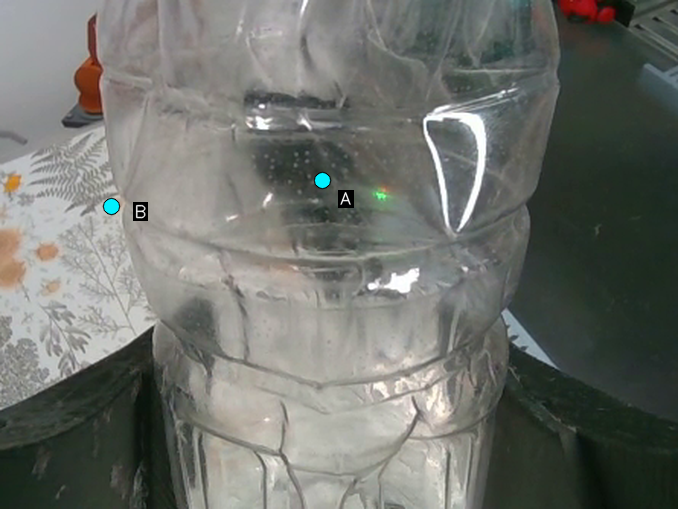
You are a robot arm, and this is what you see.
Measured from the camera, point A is 6.9 centimeters away.
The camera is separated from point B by 60.1 centimeters.
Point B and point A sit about 58.1 centimeters from each other.
